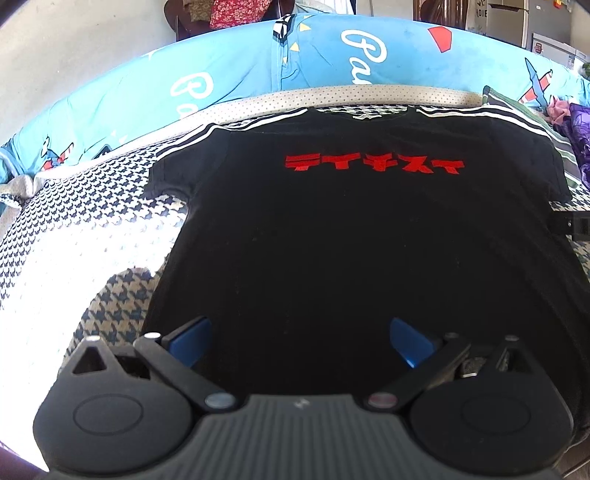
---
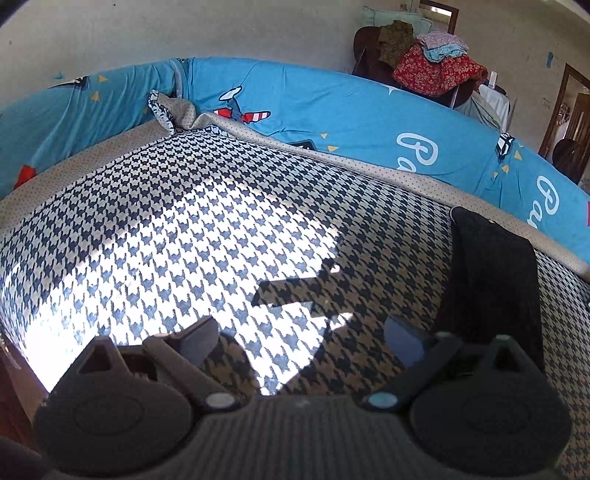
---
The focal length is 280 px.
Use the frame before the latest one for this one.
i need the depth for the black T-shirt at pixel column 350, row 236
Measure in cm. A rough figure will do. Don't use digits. twenty-three centimetres
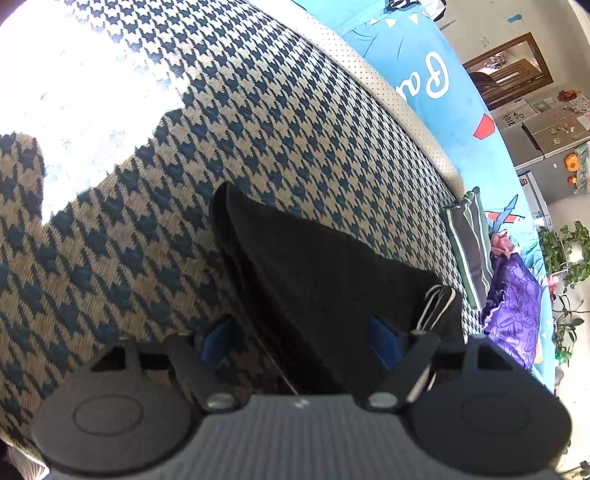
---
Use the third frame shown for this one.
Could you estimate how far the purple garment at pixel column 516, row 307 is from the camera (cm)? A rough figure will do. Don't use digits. forty-six centimetres
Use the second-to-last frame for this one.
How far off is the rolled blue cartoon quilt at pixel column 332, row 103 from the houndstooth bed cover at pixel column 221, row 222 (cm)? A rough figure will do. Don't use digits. thirty-three centimetres
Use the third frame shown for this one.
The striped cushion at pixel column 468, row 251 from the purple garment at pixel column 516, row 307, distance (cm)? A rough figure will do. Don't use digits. twenty-three centimetres
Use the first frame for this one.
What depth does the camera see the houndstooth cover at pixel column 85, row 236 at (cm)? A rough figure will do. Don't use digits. twenty-nine centimetres
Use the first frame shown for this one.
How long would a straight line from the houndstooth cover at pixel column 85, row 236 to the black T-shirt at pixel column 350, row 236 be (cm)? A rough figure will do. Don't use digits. thirty-four centimetres
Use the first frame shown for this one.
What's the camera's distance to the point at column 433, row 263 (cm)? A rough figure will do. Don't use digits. twenty-one centimetres
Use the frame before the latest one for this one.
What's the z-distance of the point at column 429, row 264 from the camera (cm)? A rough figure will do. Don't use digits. thirty-three centimetres
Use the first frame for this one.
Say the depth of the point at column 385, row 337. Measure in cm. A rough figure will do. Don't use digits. eighteen centimetres
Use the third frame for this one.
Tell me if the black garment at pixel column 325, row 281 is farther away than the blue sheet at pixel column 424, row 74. no
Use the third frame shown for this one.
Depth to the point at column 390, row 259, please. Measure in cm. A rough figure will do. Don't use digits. twenty-eight centimetres
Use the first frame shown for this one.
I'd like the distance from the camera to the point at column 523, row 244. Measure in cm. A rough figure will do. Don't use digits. twenty-one centimetres
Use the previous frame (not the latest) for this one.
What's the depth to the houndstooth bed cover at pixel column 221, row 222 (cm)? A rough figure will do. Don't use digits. thirty-two centimetres
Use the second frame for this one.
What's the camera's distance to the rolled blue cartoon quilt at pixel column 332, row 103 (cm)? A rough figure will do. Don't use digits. forty-seven centimetres
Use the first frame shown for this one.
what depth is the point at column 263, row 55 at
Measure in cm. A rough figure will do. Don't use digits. thirty-eight centimetres
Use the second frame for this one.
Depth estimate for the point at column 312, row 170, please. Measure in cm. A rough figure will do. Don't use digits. forty-five centimetres
